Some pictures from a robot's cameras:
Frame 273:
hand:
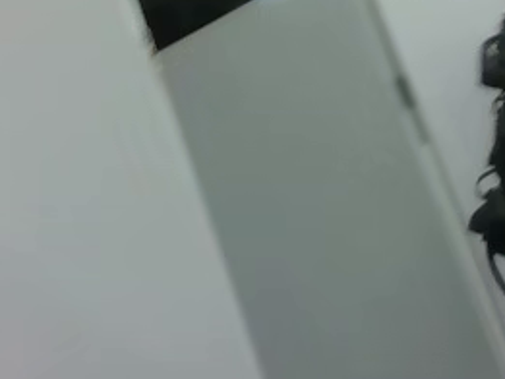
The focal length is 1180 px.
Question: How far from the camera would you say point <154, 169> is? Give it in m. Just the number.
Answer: 0.91

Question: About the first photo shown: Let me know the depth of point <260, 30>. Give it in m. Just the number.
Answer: 1.47

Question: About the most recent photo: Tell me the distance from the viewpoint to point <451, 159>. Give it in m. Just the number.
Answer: 1.34

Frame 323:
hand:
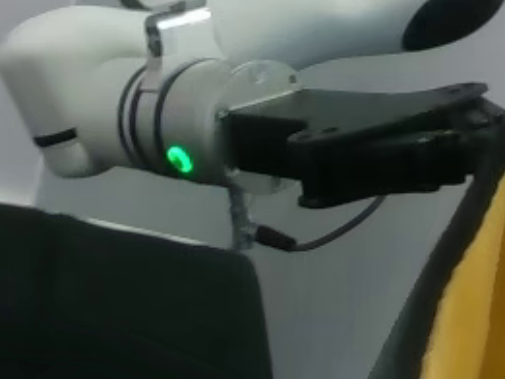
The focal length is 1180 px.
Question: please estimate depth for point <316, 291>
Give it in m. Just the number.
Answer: 1.15

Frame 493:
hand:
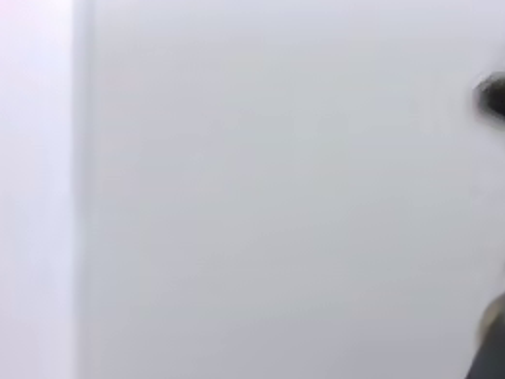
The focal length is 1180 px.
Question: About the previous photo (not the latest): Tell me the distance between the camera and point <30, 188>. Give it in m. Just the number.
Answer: 0.98

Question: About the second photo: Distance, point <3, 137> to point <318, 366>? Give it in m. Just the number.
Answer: 0.42

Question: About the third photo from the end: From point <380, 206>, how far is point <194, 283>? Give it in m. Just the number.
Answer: 0.50

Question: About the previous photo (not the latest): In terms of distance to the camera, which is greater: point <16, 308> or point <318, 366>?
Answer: point <318, 366>

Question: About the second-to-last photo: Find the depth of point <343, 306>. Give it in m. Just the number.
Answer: 1.16

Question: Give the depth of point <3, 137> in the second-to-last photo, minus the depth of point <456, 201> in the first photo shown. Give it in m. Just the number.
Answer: -0.37

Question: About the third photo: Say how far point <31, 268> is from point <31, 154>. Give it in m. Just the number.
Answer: 0.08

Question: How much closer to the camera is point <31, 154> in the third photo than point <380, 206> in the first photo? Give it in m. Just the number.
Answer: 0.51

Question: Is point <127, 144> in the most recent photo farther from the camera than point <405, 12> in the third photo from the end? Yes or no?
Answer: no

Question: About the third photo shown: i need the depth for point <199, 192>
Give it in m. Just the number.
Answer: 0.93

